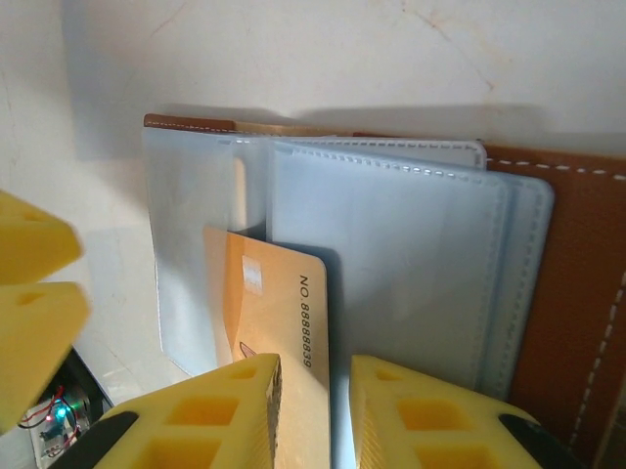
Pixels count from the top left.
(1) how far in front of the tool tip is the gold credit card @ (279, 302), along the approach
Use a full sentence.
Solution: The axial distance from the jaws to the gold credit card @ (279, 302) is 0.6 inches.
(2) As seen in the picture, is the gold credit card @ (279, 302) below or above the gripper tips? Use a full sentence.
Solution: The gold credit card @ (279, 302) appears above the gripper tips in the picture.
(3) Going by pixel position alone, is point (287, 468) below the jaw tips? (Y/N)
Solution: Y.
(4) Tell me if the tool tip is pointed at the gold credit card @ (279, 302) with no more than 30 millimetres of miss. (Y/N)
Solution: Y
